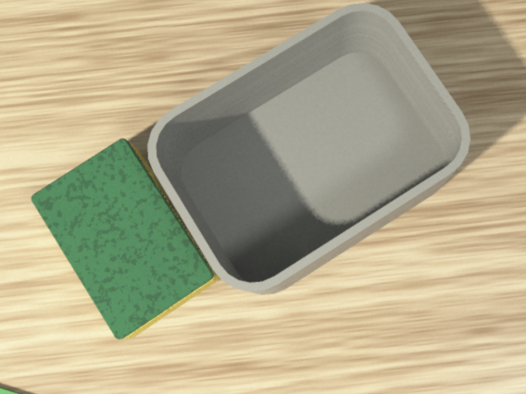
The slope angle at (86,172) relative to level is 0°.
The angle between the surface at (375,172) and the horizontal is 0°.
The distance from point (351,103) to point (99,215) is 18.2 centimeters.
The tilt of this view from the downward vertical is 11°.
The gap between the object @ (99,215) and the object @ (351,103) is 0.6 centimeters.
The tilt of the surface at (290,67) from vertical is 0°.
